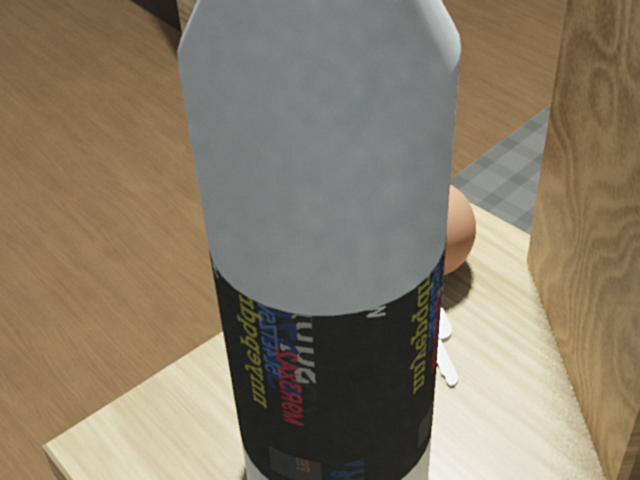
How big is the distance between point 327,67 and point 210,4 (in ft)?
0.136

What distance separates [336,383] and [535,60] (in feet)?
5.845

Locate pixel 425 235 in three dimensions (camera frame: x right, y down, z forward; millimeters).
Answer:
(35, -1, 301)

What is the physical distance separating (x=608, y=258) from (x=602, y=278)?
1.4 centimetres

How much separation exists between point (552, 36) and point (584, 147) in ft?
5.714

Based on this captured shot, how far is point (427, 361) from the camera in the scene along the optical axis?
35.3cm

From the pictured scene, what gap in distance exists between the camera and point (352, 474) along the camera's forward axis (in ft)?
1.216

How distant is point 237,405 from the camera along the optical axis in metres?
0.382

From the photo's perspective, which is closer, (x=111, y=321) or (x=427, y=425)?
(x=427, y=425)

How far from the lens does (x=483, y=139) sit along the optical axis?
179.0 centimetres

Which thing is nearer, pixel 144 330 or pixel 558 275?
pixel 558 275

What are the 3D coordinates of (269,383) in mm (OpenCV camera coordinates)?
(-19, 53, 340)

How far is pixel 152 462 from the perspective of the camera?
1.470ft

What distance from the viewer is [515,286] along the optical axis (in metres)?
0.526

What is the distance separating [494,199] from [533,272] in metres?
0.072

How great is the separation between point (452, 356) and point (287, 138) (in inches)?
10.33

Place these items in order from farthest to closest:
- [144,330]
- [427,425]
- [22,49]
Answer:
[22,49], [144,330], [427,425]

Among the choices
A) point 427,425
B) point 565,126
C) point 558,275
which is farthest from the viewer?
point 558,275

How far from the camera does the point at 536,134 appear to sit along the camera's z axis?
631 millimetres

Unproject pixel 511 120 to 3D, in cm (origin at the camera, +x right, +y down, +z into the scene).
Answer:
(38.4, -24.0, 183.3)

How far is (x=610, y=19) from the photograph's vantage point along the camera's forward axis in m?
0.375

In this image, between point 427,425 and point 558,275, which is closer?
point 427,425

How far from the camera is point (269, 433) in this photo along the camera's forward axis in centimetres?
36.5
